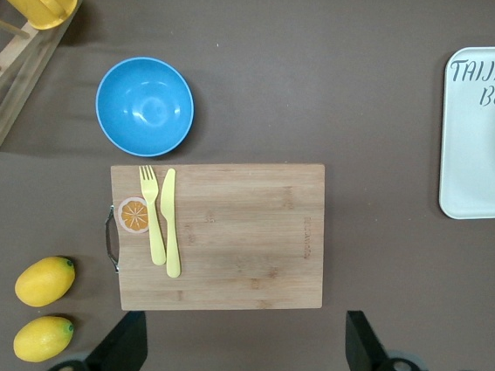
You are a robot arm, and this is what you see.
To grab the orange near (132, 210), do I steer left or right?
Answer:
Left
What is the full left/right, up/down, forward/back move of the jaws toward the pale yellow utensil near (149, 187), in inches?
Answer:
6.8 inches left, 1.4 inches up, 14.1 inches forward
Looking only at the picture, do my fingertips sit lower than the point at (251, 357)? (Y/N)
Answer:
N
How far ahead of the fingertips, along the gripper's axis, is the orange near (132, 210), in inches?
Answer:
Approx. 14.2 inches
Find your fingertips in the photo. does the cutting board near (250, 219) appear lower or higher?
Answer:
Higher
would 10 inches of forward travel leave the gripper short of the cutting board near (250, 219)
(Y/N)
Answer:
Y
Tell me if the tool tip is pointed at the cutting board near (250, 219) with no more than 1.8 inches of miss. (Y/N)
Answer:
Y
